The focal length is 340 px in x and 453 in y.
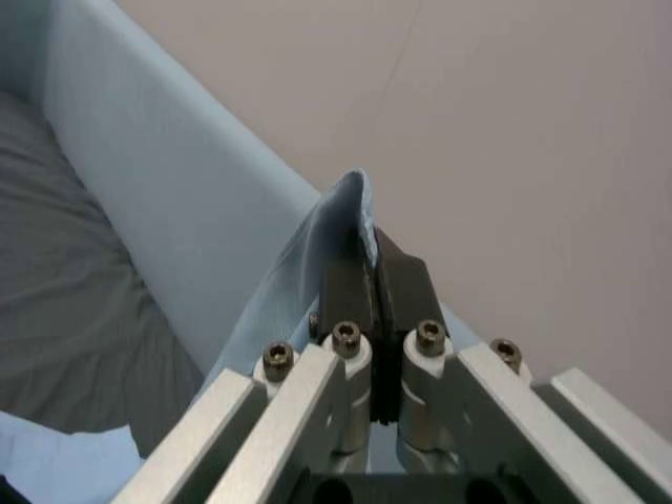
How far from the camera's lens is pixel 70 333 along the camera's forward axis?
573mm

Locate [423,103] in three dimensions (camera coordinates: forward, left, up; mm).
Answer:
(623, -166, 207)

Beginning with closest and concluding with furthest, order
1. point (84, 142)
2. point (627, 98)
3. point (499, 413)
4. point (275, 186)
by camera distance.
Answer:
point (499, 413) → point (627, 98) → point (275, 186) → point (84, 142)

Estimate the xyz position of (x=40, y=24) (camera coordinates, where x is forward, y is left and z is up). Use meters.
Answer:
(1.057, 0.919, 0.540)

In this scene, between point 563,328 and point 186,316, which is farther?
point 186,316

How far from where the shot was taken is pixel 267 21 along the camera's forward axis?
2.611ft

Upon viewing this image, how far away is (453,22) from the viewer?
1.941ft

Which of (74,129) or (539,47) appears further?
(74,129)

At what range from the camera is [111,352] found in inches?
23.59

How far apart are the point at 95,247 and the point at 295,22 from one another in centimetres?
60.2

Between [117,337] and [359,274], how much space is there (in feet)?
2.200

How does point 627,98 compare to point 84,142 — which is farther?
point 84,142

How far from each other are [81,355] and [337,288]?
2.037 feet

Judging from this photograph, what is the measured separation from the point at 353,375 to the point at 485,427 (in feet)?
0.104

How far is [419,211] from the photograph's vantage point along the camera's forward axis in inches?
25.49

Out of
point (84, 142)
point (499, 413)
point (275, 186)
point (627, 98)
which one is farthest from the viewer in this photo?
point (84, 142)

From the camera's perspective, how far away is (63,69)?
3.520 feet

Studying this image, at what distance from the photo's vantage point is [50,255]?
0.678 meters

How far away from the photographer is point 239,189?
0.716 m

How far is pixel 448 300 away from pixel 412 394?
0.577m

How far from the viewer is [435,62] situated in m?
0.609

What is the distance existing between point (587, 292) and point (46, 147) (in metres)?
1.333

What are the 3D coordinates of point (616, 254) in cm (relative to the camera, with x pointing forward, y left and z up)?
(50.7, -42.6, 0.0)
